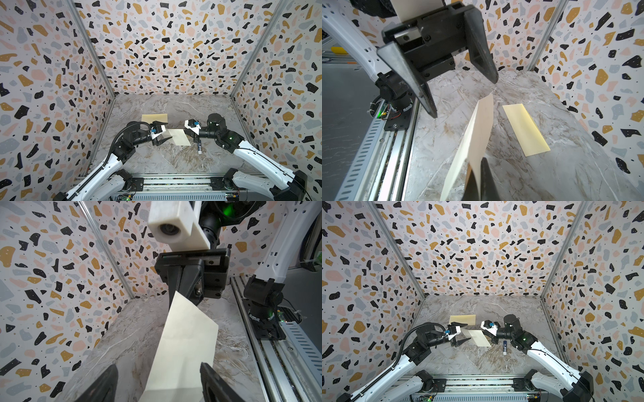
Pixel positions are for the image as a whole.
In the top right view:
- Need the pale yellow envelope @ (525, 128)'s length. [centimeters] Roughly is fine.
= 22
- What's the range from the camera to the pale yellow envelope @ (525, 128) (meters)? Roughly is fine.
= 0.46
